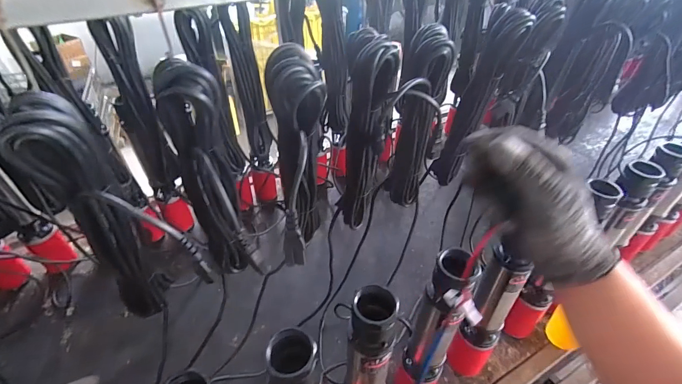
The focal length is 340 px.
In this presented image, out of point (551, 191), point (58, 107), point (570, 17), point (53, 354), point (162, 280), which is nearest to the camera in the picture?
point (551, 191)

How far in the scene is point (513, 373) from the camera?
0.738m

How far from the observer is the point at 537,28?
0.535 m

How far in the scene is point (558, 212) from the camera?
0.264 metres

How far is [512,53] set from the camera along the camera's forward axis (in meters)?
0.517

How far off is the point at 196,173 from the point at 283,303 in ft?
1.879

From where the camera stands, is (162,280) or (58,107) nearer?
(58,107)

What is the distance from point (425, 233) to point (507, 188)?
0.847 m

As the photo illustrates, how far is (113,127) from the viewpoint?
83.0 centimetres

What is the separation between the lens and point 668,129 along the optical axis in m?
1.500

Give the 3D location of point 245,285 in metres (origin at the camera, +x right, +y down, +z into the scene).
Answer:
(-0.246, 0.242, 0.870)

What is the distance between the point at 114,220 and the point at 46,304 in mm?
746

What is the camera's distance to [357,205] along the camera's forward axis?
59.9cm

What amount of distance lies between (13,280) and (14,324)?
0.404 ft

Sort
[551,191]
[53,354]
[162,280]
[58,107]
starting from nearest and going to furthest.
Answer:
[551,191], [58,107], [162,280], [53,354]

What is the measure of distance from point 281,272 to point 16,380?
0.637 meters

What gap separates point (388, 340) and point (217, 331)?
21.19 inches

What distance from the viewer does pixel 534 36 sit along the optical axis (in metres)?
0.545

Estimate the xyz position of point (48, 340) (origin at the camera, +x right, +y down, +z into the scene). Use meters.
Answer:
(-0.703, 0.357, 0.809)

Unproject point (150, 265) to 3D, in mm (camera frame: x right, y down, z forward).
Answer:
(-262, 101, 464)

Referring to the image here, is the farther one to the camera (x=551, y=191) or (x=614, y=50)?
(x=614, y=50)

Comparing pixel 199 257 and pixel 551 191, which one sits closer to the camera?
pixel 551 191

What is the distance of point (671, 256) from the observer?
3.449 ft
